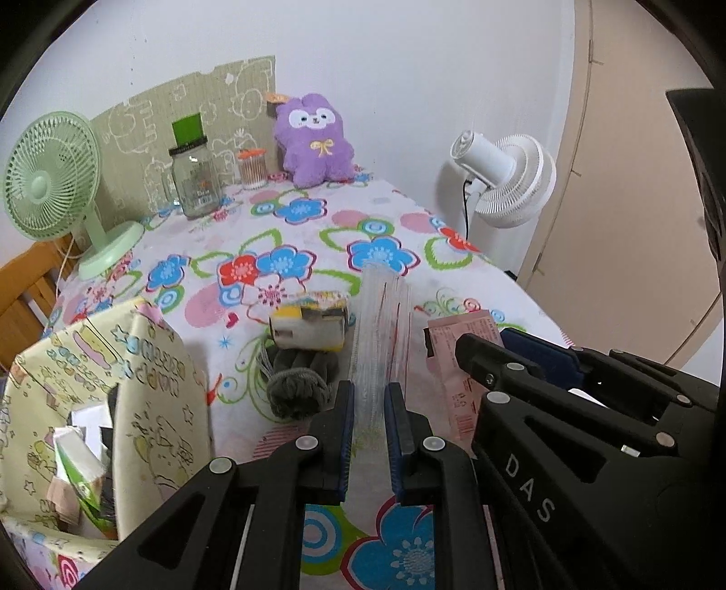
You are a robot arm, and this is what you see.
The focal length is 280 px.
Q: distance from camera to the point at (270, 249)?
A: roughly 32.7 centimeters
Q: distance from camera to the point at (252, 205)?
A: roughly 42.5 centimeters
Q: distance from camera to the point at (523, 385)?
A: roughly 7.8 centimeters
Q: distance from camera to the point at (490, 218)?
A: roughly 64.7 centimeters
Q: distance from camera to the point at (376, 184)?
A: roughly 47.2 centimeters
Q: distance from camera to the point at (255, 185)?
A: roughly 47.7 centimeters
